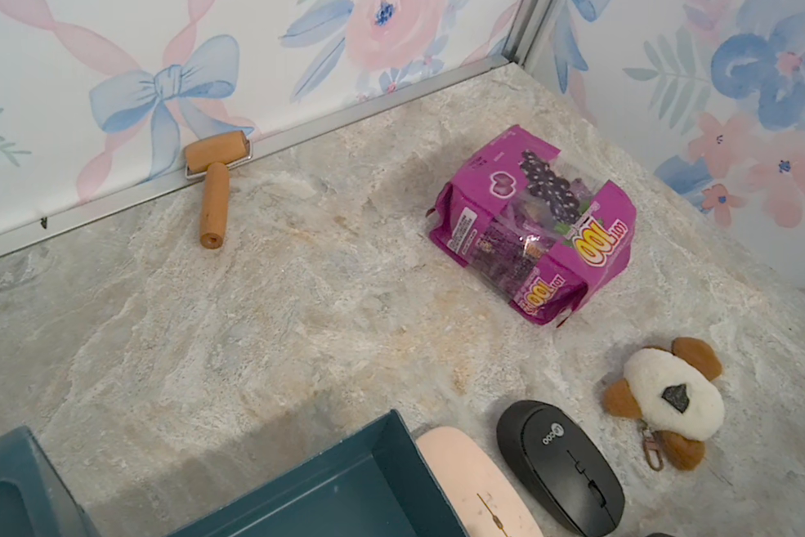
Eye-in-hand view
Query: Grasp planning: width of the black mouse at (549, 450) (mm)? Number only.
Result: 56
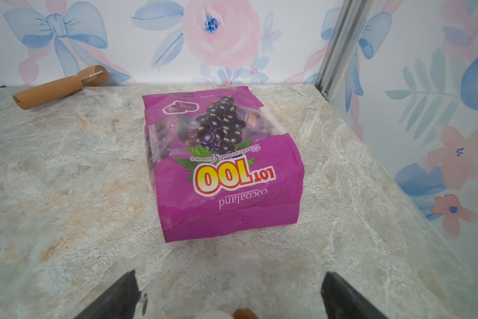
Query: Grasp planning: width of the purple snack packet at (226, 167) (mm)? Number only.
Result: 136
